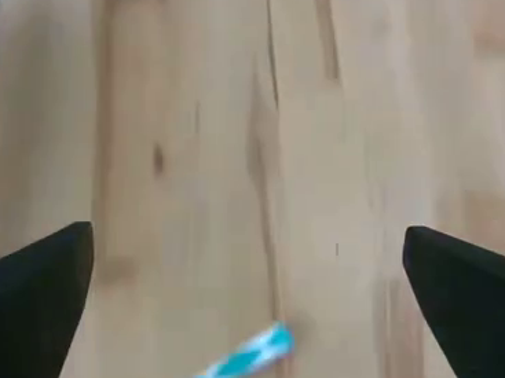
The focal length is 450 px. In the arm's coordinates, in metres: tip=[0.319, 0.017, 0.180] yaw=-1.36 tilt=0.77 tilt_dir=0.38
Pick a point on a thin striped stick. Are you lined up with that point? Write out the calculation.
Thin striped stick: at (227, 367)
Going straight down, the gripper lands at: (277, 310)
Error right in the picture ≈ -0.029 m
Error up in the picture ≈ -0.032 m
Picture right, in the arm's axes = (cos(yaw), sin(yaw)) = (cos(-1.36), sin(-1.36)) = (0.209, -0.978)
Picture up, in the arm's axes = (-sin(yaw), cos(yaw)) = (0.978, 0.209)
Move = error right · picture right + error up · picture up = -0.029 · (0.209, -0.978) + (-0.032) · (0.978, 0.209) = (-0.037, 0.022) m
Target = tip + move = (0.319, 0.017) + (-0.037, 0.022) = (0.282, 0.039) m
Distance to move = √((-0.037)² + 0.022²) = 0.043 m
Lined up (within 0.02 m)? 0.043 ≥ 0.02, so no
